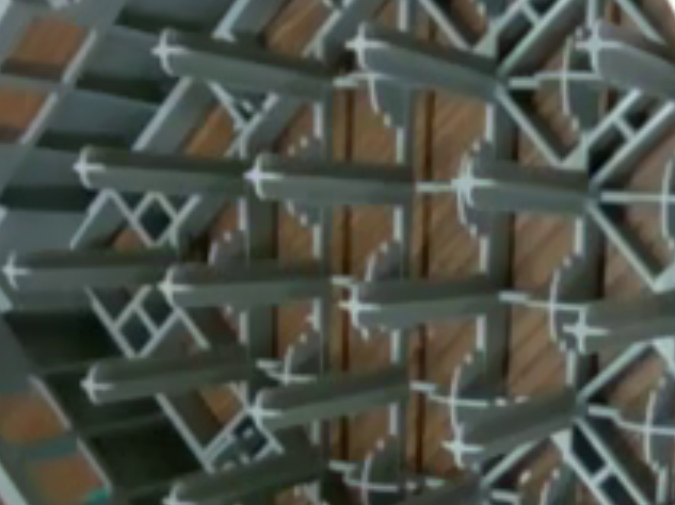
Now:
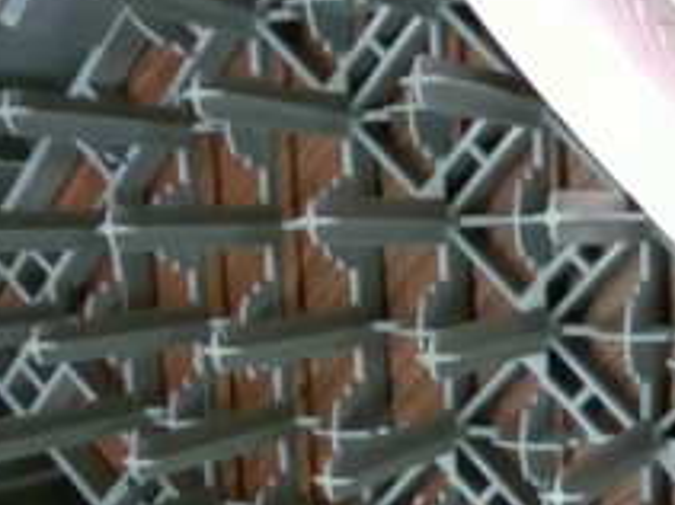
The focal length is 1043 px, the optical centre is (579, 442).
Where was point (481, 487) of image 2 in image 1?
[595, 467]
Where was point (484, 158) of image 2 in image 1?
[632, 133]
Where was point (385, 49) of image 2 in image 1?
[539, 15]
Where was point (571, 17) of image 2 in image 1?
out of view
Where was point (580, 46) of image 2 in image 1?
out of view
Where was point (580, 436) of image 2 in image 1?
out of view
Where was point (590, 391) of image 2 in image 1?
out of view
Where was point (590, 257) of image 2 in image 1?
out of view
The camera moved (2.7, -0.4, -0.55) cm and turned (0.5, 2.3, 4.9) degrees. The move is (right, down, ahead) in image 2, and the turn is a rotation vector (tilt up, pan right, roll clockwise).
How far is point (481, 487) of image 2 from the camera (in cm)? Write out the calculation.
Match in image 1: (595, 467)
Lens distortion: small
Corrected for the turn = (595, 467) rotated by (-0.5, -2.3, -4.9) degrees = (556, 476)
Disparity in x = 556 - 481 = 75 px
Pixels from centre = 556 - 579 = -23 px
Depth = (focal length * move right - pixels from centre * move ahead) / disparity = (1043 * 2.7 - (-23) * (-0.55)) / 75 = (2816.1 - 12.65) / 75 = 2803.45 / 75 = 37.4 cm
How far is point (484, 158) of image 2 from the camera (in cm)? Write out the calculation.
Match in image 1: (632, 133)
Lens distortion: small
Corrected for the turn = (632, 133) rotated by (-0.5, -2.3, -4.9) degrees = (564, 141)
Disparity in x = 564 - 484 = 80 px
Pixels from centre = 564 - 579 = -15 px
Depth = (focal length * move right - pixels from centre * move ahead) / disparity = (1043 * 2.7 - (-15) * (-0.55)) / 80 = (2816.1 - 8.25) / 80 = 2807.85 / 80 = 35.1 cm
